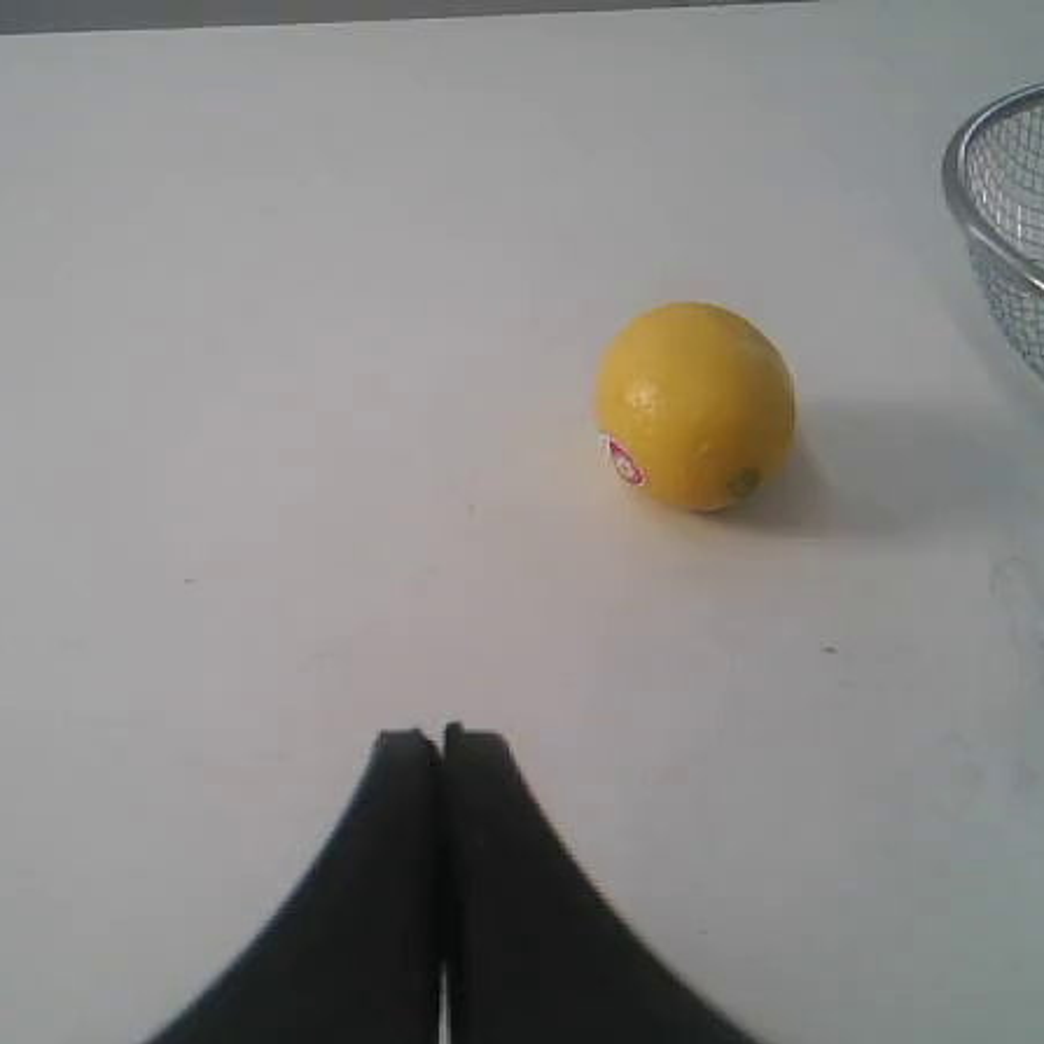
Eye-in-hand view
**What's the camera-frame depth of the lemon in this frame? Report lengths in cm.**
30.8 centimetres.

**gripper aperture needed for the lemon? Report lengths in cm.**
5.4 centimetres.

